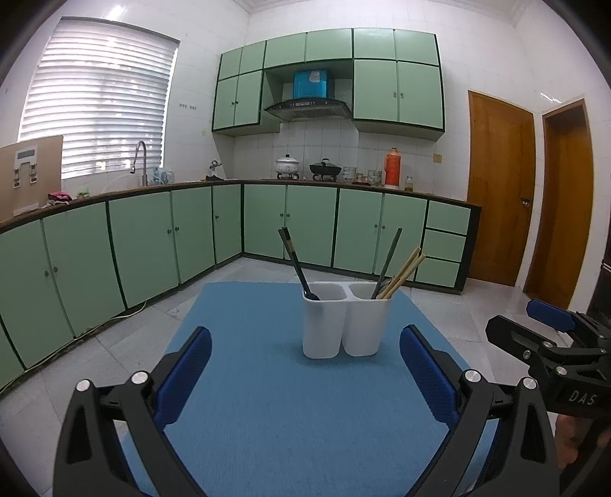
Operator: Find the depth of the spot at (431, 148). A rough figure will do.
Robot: 186 centimeters
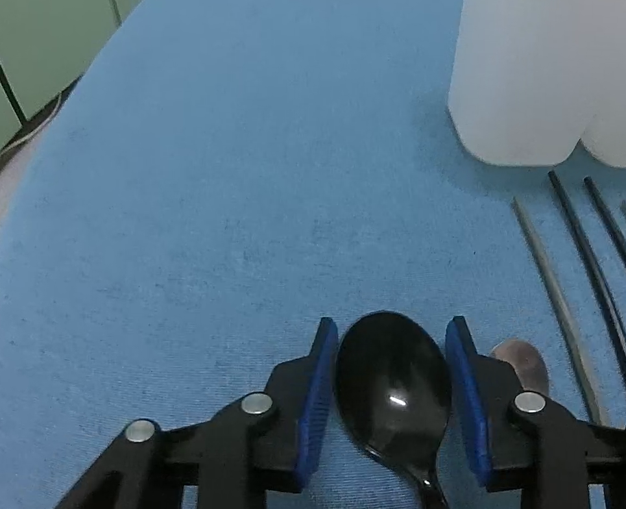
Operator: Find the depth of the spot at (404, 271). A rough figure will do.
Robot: 15 centimeters
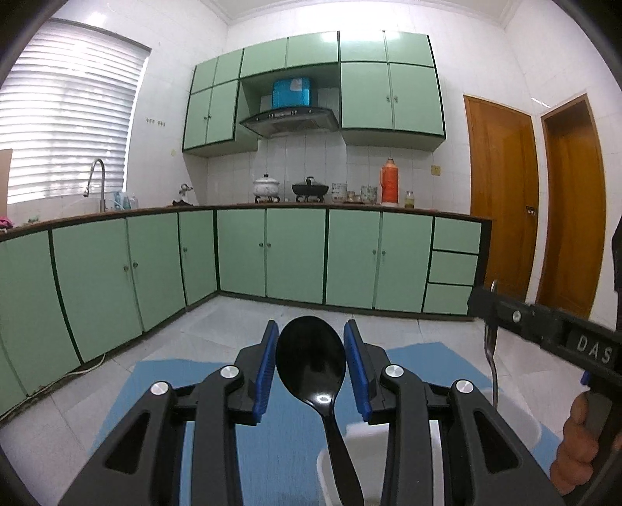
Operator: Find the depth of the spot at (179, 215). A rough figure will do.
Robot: 143 centimeters
